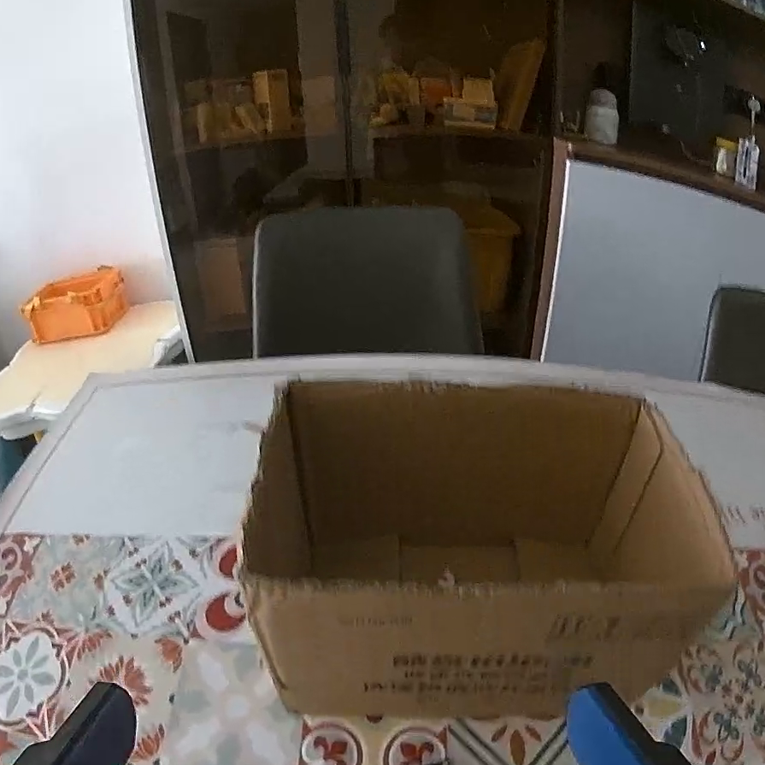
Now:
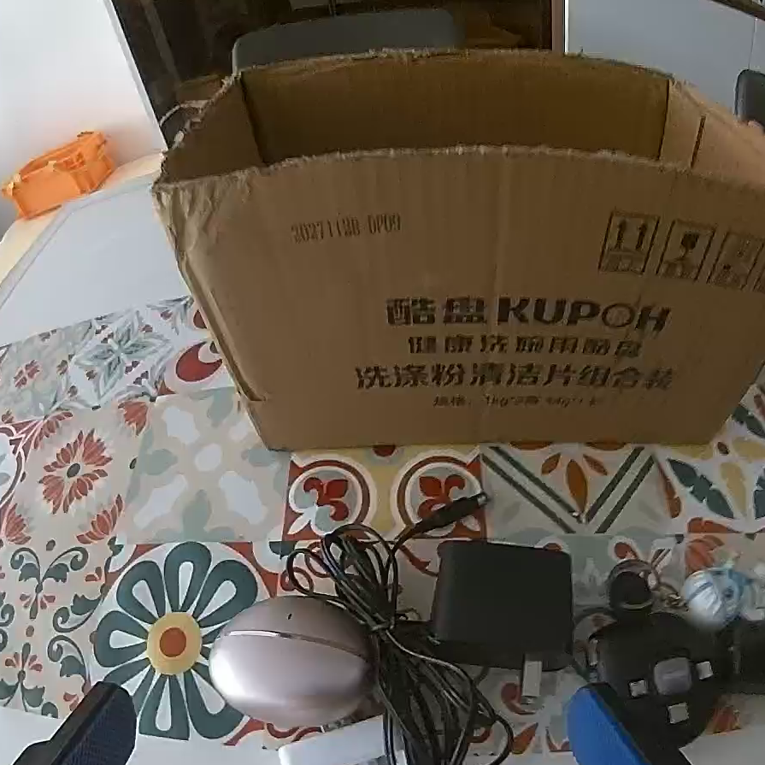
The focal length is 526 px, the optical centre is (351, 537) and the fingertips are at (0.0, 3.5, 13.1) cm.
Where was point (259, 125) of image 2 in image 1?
[297, 439]
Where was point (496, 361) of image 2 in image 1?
[464, 682]
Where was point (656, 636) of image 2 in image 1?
out of view
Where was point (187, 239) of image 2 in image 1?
[259, 607]
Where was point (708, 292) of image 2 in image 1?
[625, 644]
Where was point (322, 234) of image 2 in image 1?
[357, 623]
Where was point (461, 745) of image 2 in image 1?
out of view
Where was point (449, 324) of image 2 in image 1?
[434, 666]
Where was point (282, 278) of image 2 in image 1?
[322, 636]
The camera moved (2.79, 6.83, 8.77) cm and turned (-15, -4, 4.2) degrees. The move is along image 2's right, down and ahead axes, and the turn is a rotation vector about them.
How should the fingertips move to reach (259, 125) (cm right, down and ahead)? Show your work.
Same point in image 1: (297, 439)
Lens distortion: too large to triangulate
Depth by eye: about 21.0 cm
Right of the camera: about -4.9 cm
Down from the camera: about -21.6 cm
From the fingertips = (right, down, depth) - fingertips = (-4.9, -21.6, 21.0) - (0.0, 3.5, 13.1) = (-4.9, -25.1, 7.9) cm
Between the fingers? no
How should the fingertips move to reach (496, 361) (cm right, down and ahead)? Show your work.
Same point in image 1: (464, 682)
Lens distortion: too large to triangulate
Depth by eye: about 19.1 cm
Right of the camera: about 5.6 cm
Down from the camera: about -6.8 cm
From the fingertips = (right, down, depth) - fingertips = (5.6, -6.8, 19.1) - (0.0, 3.5, 13.1) = (5.6, -10.3, 6.0) cm
Between the fingers? no
